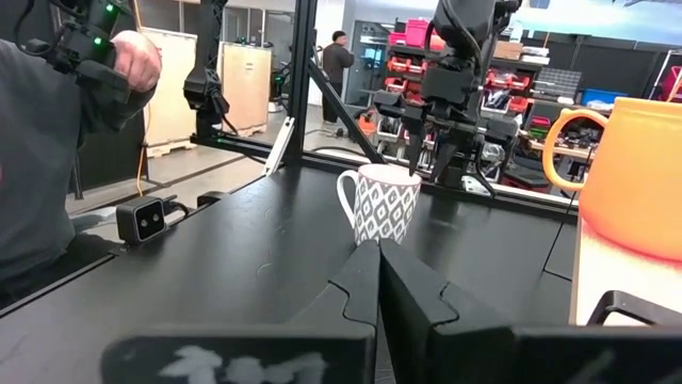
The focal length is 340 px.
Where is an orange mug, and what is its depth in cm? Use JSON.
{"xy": [631, 207], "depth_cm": 20.1}
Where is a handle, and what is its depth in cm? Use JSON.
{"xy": [569, 115], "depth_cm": 25.4}
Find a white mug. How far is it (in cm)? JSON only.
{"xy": [387, 188], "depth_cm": 40.7}
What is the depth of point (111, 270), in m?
0.366
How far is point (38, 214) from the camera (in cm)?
61.5
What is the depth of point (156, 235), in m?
0.433
